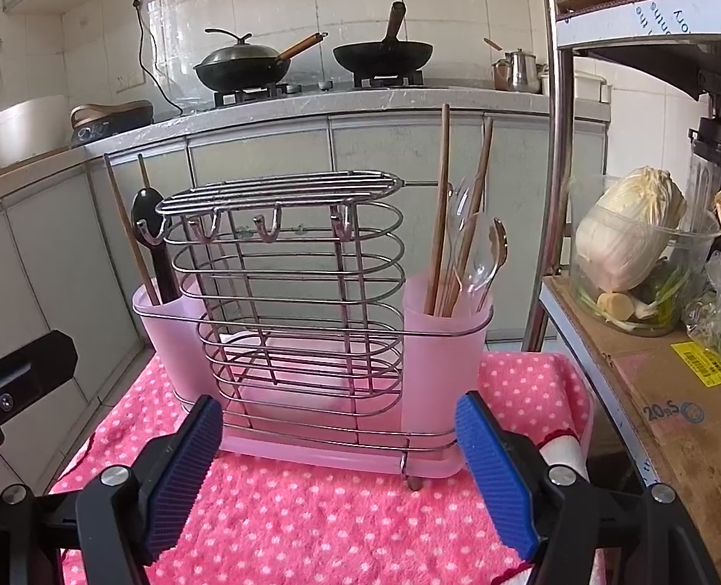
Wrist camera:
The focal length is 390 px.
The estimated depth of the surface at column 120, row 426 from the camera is thirty-five centimetres.
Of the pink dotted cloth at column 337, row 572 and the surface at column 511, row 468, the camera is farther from the pink dotted cloth at column 337, row 572.
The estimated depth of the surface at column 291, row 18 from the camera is one hundred twenty centimetres.
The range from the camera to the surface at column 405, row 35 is one hundred twenty-three centimetres.
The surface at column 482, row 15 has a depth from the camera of one hundred sixteen centimetres.
